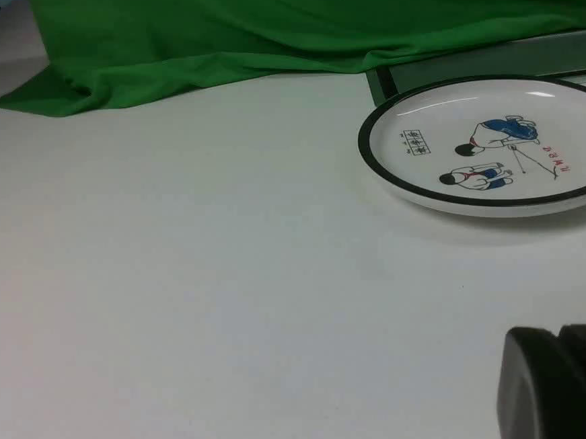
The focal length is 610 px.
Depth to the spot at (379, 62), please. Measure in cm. About 60.7 cm.
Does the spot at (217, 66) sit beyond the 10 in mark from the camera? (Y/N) Y
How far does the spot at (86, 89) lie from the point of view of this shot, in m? That's 0.657 m.
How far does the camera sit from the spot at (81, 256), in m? The spot at (81, 256) sits about 0.428 m away.
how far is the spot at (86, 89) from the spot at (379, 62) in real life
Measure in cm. Just about 31.1 cm.
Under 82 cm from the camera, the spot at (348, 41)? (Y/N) Y
